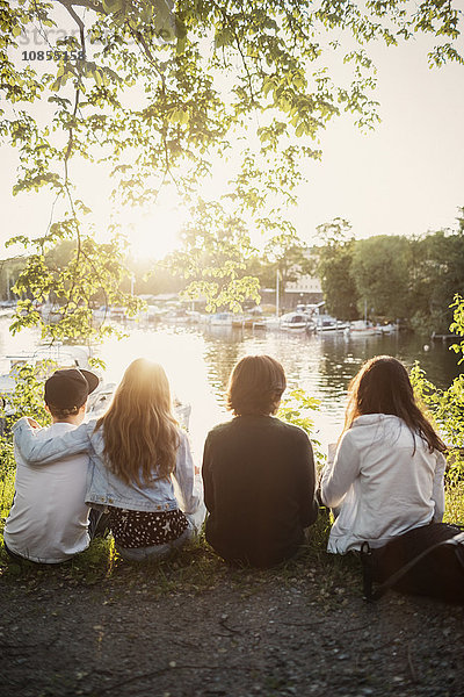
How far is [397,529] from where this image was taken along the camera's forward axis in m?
3.46

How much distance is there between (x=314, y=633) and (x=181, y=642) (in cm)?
64

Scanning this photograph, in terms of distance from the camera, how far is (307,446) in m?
3.67

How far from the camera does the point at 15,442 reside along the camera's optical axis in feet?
12.2

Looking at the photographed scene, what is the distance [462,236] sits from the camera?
5831 centimetres

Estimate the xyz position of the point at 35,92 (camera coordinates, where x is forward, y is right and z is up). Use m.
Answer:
(7.54, -2.42, 3.15)

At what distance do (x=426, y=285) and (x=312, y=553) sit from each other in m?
65.8

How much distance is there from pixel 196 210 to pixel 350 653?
553 cm

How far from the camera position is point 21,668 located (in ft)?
8.69

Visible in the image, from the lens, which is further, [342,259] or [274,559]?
[342,259]

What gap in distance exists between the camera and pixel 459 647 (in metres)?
2.71

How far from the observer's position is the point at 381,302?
69750mm

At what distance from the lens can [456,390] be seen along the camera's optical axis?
7137 mm

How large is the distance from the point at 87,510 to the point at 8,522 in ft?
1.66

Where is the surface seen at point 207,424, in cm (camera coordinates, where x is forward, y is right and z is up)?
(2419, -98, -300)

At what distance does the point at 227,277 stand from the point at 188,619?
5164 millimetres

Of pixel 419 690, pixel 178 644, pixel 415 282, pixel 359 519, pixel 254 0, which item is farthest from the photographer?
pixel 415 282

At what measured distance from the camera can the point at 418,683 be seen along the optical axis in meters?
2.47

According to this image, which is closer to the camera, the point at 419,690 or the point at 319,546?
the point at 419,690

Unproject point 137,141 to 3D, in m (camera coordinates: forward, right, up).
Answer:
(7.36, -1.13, 2.48)

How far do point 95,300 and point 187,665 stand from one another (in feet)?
16.9

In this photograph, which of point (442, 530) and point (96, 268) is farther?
point (96, 268)

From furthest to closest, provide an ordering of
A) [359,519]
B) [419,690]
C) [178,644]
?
[359,519] → [178,644] → [419,690]
